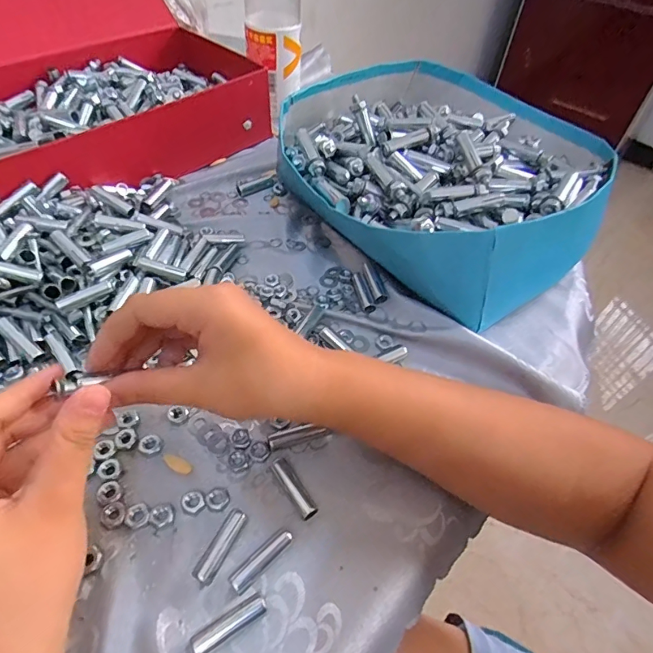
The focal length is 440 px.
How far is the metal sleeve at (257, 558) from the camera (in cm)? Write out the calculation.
Endpoints: (289, 531), (232, 589)
True size ≈ 4.5 cm
Size in pixels = sqrt((289 - 232)^2 + (589 - 531)^2) = 81 px
Distance from the camera = focal length * true size / size in pixels = 440 * 4.5 / 81 = 24.4 cm
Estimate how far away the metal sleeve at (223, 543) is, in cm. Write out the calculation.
Endpoints: (242, 511), (198, 581)
True size ≈ 4.7 cm
Size in pixels = sqrt((242 - 198)^2 + (581 - 511)^2) = 83 px
Distance from the camera = focal length * true size / size in pixels = 440 * 4.7 / 83 = 24.9 cm
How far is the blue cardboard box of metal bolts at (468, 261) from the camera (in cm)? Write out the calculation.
Endpoints: (282, 105), (584, 255)
True size ≈ 32.7 cm
Size in pixels = sqrt((584 - 282)^2 + (255 - 105)^2) = 337 px
Distance from the camera = focal length * true size / size in pixels = 440 * 32.7 / 337 = 42.7 cm
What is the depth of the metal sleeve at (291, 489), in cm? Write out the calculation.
Endpoints: (275, 459), (312, 517)
True size ≈ 4.2 cm
Size in pixels = sqrt((312 - 275)^2 + (517 - 459)^2) = 69 px
Distance from the camera = focal length * true size / size in pixels = 440 * 4.2 / 69 = 26.8 cm
